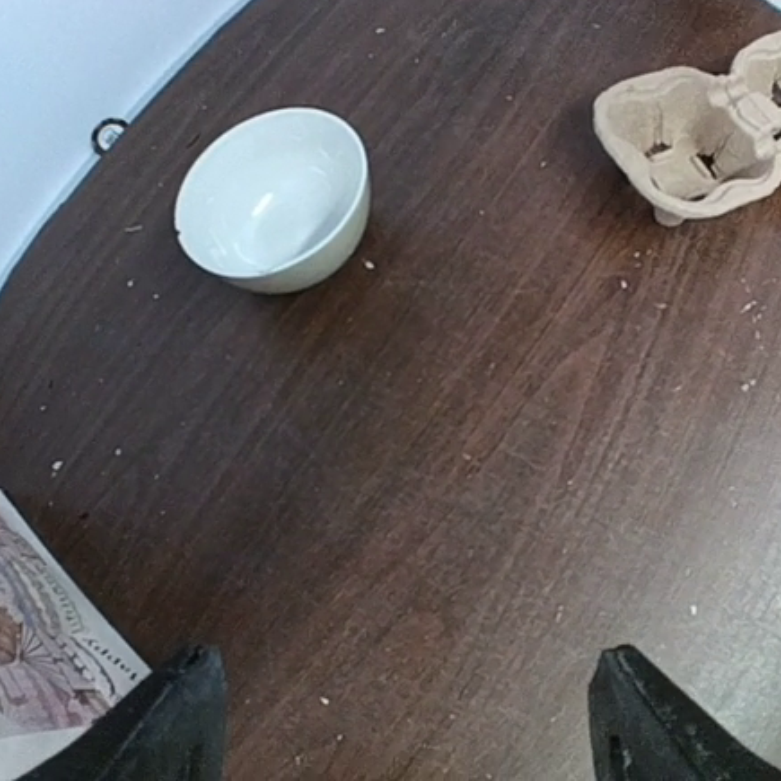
**The gripper tips — how far from the white bowl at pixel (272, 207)?**
32.7 cm

